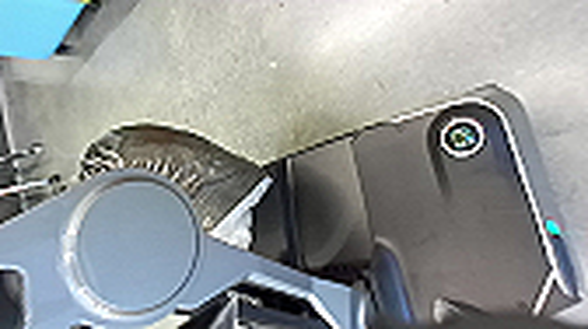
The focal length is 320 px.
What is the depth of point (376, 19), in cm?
77.7
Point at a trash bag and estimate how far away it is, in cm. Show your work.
Pixel: (176, 166)
Edges: (98, 142), (242, 196)
Apparent span = sqrt((242 - 98)**2 + (196 - 142)**2) = 154 px
True span ~ 23.5 cm
Distance from the camera = focal length * true span / apparent span = 320 * 23.5 / 154 = 48.8 cm
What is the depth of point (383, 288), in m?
0.483
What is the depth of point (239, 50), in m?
1.052
